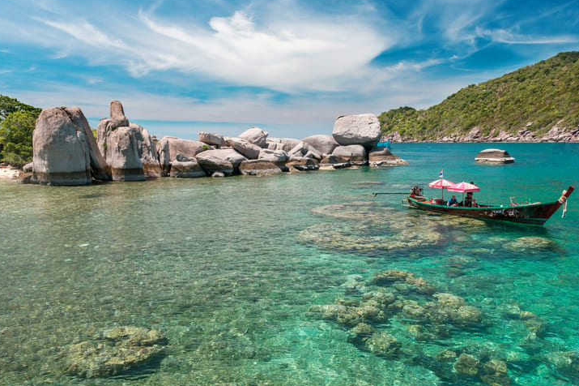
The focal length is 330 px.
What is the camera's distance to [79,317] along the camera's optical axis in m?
9.01

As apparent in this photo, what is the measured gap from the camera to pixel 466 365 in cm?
701

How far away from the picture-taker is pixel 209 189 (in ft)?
113

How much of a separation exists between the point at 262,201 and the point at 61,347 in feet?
66.0

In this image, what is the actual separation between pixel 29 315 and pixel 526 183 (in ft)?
139

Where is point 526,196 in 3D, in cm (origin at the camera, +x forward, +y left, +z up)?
(2807, -2036, -30)

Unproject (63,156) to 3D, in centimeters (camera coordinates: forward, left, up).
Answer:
(3474, 2368, 388)

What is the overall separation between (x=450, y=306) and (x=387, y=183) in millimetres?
29862

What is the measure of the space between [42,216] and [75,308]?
1549 cm

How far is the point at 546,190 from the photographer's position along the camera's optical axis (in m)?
30.7

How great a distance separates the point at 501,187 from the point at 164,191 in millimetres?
33762

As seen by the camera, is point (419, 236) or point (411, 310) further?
point (419, 236)

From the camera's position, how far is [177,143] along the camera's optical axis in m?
47.6

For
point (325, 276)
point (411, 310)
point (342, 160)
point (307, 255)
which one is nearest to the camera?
point (411, 310)

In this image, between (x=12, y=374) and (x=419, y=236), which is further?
(x=419, y=236)

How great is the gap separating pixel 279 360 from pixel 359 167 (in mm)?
53590

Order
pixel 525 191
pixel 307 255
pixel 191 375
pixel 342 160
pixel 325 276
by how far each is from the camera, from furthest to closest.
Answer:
pixel 342 160 > pixel 525 191 > pixel 307 255 > pixel 325 276 > pixel 191 375

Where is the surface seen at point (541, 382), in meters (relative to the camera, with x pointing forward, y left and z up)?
(6.56, -4.98, -3.73)

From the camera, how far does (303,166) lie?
52791 mm

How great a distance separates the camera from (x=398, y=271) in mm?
12019

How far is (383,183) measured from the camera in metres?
38.2

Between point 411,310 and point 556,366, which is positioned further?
point 411,310

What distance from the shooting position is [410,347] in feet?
25.1
